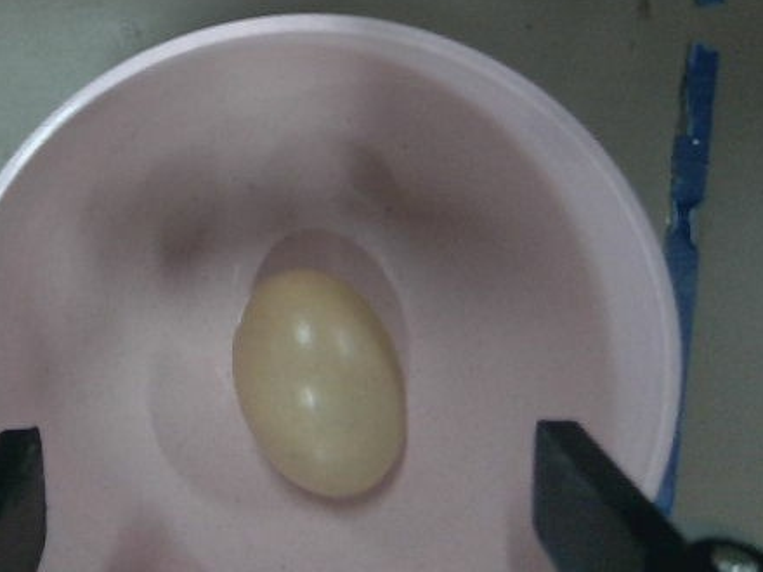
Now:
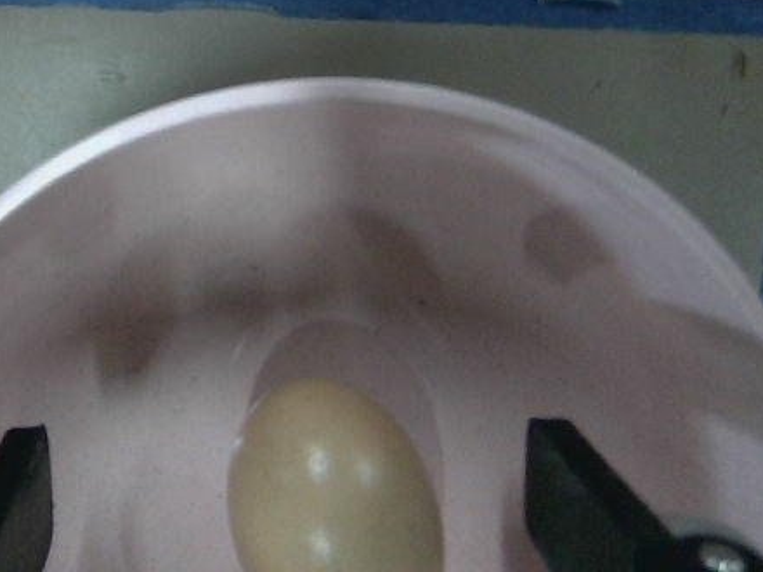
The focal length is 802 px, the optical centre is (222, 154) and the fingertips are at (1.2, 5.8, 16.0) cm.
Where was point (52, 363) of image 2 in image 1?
[92, 267]
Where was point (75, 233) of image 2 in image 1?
[107, 151]
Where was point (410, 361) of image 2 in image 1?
[380, 258]
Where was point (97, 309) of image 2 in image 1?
[127, 220]
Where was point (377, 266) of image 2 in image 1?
[351, 180]
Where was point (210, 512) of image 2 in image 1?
[221, 386]
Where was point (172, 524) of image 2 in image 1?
[191, 395]
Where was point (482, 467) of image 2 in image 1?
[440, 344]
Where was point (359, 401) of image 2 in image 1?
[337, 285]
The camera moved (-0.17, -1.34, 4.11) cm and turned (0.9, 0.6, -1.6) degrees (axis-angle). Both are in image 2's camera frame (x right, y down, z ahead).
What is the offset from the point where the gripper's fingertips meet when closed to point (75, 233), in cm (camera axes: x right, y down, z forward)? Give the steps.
In image 1: (107, 151)
Lens distortion: small
With the camera's turn undone = (107, 151) rotated by (-0.9, -0.6, 1.6) degrees = (98, 160)
Shift in y = 160 − 233 = -73 px
Pixels from centre = 160 − 154 = 6 px
Depth = (focal length × move down − pixels from centre × move ahead) ÷ shift = (802 × (-1.34) − 6 × 4.11) ÷ (-73) = (-1074.68 − 24.66) ÷ (-73) = -1099.34 ÷ (-73) = 15.1 cm
Right of the camera = (x − centre x) × depth ÷ focal length = (75 − 222) × 15.1 ÷ 802 = -2.8 cm
Down from the camera = (y − centre y) × depth ÷ focal length = (233 − 154) × 15.1 ÷ 802 = 1.5 cm
Offset = (right, down, depth) − fingertips = (-2.8, 1.5, 15.1) − (1.2, 5.8, 16.0) = (-4.0, -4.3, -0.9) cm
Between the fingers? no
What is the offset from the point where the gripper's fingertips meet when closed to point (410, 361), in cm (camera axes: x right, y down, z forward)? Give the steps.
In image 1: (380, 258)
Lens distortion: small
With the camera's turn undone = (380, 258) rotated by (-0.9, -0.6, 1.6) degrees = (368, 275)
Shift in y = 275 − 361 = -86 px
Pixels from centre = 275 − 154 = 121 px
Depth = (focal length × move down − pixels from centre × move ahead) ÷ shift = (802 × (-1.34) − 121 × 4.11) ÷ (-86) = (-1074.68 − 497.31) ÷ (-86) = -1571.99 ÷ (-86) = 18.3 cm
Right of the camera = (x − centre x) × depth ÷ focal length = (410 − 222) × 18.3 ÷ 802 = 4.3 cm
Down from the camera = (y − centre y) × depth ÷ focal length = (361 − 154) × 18.3 ÷ 802 = 4.7 cm
Offset = (right, down, depth) − fingertips = (4.3, 4.7, 18.3) − (1.2, 5.8, 16.0) = (3.1, -1.1, 2.3) cm
Between the fingers? no
